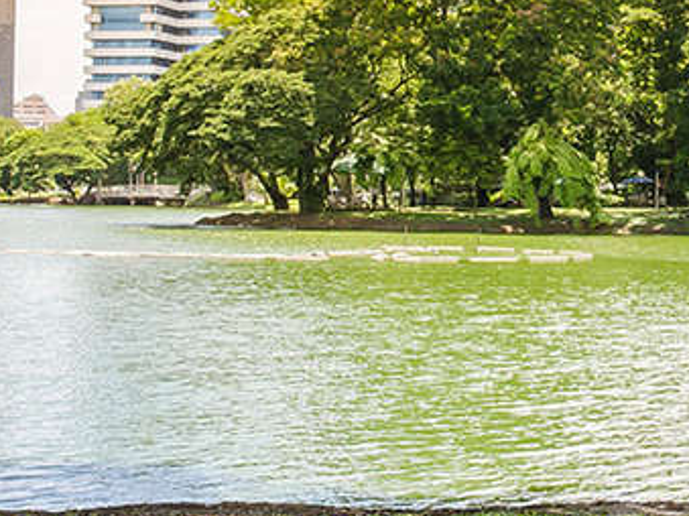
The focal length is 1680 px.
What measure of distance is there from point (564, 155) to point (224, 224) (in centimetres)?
1423

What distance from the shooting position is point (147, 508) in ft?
26.4

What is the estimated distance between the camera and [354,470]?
1033 cm

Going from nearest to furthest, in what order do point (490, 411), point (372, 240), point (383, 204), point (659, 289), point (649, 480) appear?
point (649, 480)
point (490, 411)
point (659, 289)
point (372, 240)
point (383, 204)

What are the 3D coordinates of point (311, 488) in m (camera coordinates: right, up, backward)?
(-0.18, -1.32, -9.73)

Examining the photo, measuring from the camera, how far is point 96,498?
9563 millimetres

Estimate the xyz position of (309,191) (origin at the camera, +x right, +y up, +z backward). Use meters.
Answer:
(-1.16, 2.35, -60.52)

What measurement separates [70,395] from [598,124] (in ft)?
148

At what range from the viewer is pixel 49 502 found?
9504mm

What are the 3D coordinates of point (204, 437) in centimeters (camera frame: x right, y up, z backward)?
(-95, -124, -1183)

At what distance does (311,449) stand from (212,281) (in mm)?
18666

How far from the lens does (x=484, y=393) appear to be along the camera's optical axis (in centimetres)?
1390

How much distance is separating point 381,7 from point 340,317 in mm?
35133

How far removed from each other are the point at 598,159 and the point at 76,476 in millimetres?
57363

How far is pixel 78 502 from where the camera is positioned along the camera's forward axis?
31.1 ft

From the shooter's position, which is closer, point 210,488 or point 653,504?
point 653,504

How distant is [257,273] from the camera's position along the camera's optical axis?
3208 cm

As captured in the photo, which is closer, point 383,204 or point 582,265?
point 582,265

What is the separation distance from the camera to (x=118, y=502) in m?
9.39

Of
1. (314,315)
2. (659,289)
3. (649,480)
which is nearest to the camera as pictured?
(649,480)

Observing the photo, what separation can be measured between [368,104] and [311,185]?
3535mm

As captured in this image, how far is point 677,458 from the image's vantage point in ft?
34.5

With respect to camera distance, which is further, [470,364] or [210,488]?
[470,364]
